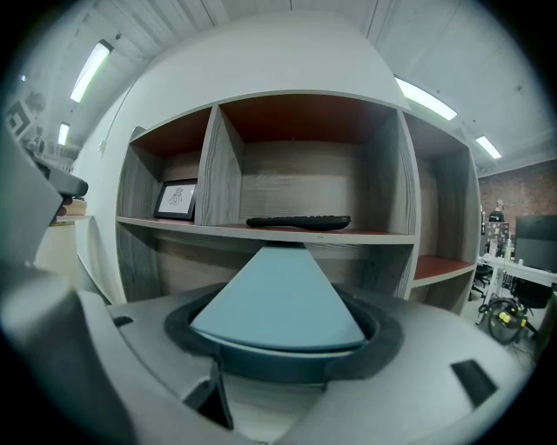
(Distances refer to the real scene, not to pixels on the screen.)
| direct distance point (338, 183)–point (340, 129) | 11.4 centimetres |
| point (231, 268) distance from lens | 29.3 centimetres |
| distance from point (382, 256) to point (185, 200) | 44.2 centimetres |
| Euclidean distance point (371, 169) to point (241, 163) | 28.8 centimetres |
| point (338, 183) observed depth | 26.6 centimetres |
| distance camera to point (340, 129) | 21.7 centimetres |
| point (185, 200) behind point (371, 169) (depth) | 4.8 centimetres |
